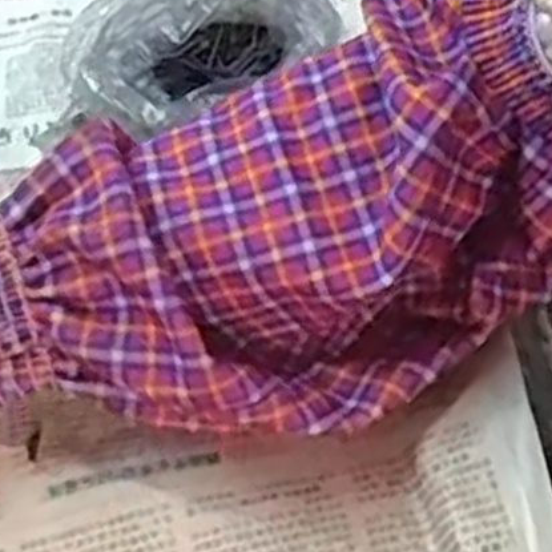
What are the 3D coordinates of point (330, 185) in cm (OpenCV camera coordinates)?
(1.8, -3.0, 34.6)

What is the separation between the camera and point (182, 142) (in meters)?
0.358

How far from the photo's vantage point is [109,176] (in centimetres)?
33.6

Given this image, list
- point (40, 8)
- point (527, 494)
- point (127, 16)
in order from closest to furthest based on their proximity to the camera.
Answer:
1. point (527, 494)
2. point (127, 16)
3. point (40, 8)

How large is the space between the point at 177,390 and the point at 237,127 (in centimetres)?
9.1

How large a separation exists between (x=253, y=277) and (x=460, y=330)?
0.261ft

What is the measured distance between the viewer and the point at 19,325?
0.345m

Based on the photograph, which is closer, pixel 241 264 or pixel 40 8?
pixel 241 264

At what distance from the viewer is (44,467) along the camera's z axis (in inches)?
14.81

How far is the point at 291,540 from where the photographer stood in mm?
356

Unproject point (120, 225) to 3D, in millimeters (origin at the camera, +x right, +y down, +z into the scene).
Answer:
(-48, -16, 327)

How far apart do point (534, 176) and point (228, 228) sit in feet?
0.328

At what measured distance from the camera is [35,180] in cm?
34.6

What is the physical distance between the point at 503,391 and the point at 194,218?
12.3cm

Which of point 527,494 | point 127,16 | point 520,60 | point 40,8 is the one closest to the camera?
point 520,60

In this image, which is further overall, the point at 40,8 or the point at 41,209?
the point at 40,8

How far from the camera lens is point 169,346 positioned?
1.084 ft

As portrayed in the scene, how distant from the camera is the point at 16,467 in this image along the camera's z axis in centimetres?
37.8

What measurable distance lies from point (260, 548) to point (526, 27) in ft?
0.621

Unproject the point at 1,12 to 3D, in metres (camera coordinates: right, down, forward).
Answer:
(-0.142, -0.137, 0.542)

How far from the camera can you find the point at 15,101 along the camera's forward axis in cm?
50.4

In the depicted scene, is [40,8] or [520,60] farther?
[40,8]

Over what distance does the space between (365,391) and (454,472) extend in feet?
0.131
